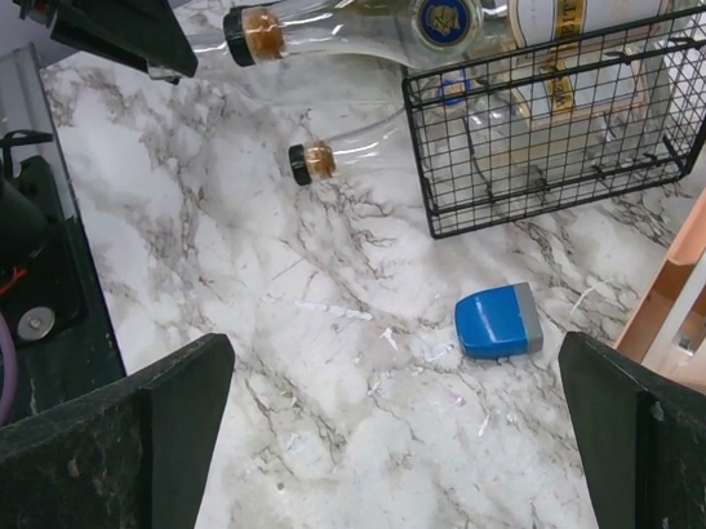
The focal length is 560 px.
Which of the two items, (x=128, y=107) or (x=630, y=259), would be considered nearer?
(x=630, y=259)

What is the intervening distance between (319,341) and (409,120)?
0.166 metres

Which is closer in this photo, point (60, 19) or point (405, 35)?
point (405, 35)

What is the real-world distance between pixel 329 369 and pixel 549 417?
5.78 inches

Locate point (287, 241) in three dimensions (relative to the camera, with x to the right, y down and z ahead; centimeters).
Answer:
(-5.0, -1.7, 44.7)

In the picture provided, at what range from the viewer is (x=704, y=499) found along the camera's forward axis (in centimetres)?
7.2

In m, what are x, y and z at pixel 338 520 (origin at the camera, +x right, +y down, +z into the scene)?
(-0.008, 0.152, 0.332)

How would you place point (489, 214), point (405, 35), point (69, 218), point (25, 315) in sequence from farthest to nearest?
point (69, 218) → point (25, 315) → point (489, 214) → point (405, 35)

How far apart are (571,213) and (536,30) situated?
0.161 m

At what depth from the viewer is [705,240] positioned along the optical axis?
13.25 inches

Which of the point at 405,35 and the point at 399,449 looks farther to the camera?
the point at 399,449

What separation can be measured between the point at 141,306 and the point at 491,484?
290mm

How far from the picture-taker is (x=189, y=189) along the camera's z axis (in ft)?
1.645

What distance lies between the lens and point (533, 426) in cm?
33.1

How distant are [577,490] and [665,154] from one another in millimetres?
255

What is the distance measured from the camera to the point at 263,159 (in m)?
0.500

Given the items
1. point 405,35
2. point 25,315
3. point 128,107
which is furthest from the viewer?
point 128,107

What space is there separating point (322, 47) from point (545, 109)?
13.7 cm

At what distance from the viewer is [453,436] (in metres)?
0.340

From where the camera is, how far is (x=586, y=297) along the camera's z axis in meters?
0.364

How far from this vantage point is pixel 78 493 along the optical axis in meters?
0.085

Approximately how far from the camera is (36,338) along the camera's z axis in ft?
1.458

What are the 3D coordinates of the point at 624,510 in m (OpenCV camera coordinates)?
(0.052, 0.047, 0.101)
